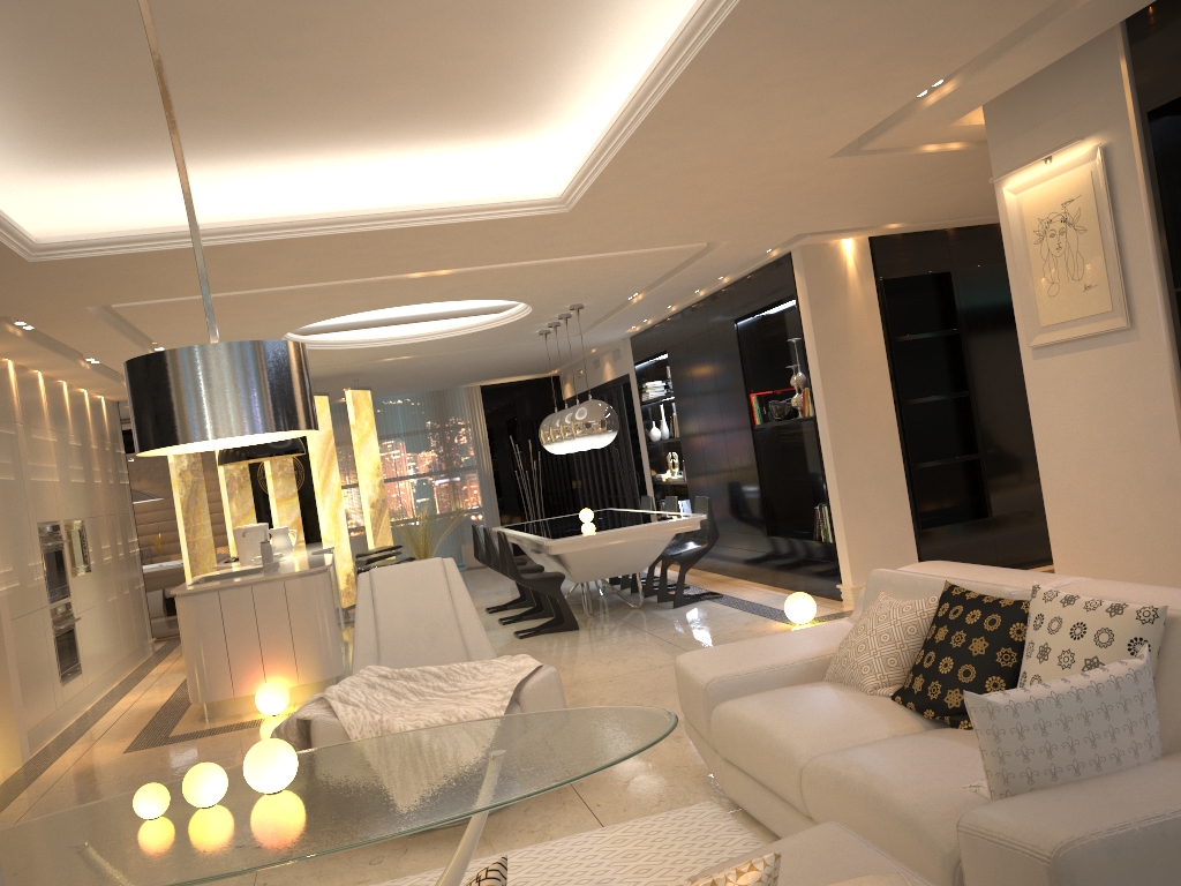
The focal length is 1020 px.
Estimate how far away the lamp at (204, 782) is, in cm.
276.8
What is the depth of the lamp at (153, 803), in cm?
273.5
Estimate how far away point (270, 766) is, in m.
2.739
